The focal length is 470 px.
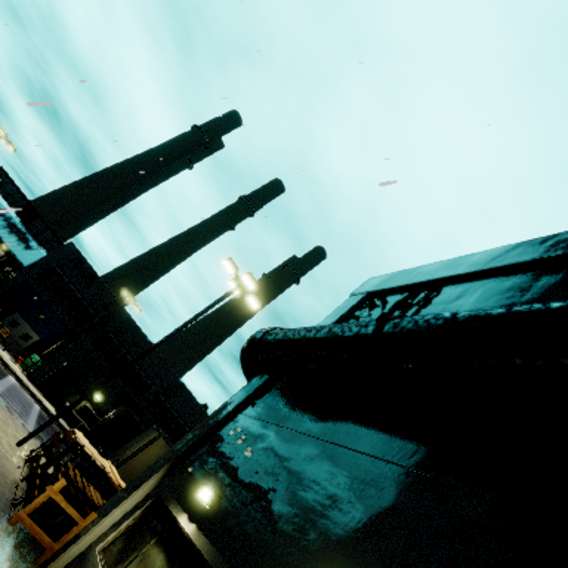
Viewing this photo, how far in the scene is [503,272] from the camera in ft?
30.6

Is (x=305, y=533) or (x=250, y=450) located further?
(x=250, y=450)

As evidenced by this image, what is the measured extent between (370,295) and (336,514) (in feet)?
27.5

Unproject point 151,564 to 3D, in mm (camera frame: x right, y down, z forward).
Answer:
(-2178, 4780, 7902)

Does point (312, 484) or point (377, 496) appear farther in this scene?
point (312, 484)

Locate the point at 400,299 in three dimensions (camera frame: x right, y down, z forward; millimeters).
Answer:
(3060, 457, 11869)

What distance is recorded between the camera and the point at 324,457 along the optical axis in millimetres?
7293

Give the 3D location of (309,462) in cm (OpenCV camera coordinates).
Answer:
(47, 293, 745)

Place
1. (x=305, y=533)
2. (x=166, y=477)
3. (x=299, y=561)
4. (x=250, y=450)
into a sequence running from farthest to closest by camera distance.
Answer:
(x=166, y=477) > (x=250, y=450) > (x=305, y=533) > (x=299, y=561)

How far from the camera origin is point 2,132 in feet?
129

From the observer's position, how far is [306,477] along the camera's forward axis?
711 centimetres

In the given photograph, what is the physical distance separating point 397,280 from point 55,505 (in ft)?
33.8

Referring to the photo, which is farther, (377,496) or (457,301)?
(457,301)

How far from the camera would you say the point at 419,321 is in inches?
253

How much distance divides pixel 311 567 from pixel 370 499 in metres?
1.07

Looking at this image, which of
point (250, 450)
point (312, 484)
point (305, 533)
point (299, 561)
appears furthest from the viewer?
point (250, 450)

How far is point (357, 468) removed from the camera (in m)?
6.49

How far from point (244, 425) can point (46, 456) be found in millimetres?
9457

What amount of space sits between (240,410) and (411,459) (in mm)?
6152

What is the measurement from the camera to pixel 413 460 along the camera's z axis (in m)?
5.86

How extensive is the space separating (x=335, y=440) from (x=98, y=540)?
5.88 meters

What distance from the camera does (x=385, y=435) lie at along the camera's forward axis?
6793mm

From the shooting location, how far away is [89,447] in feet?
49.9
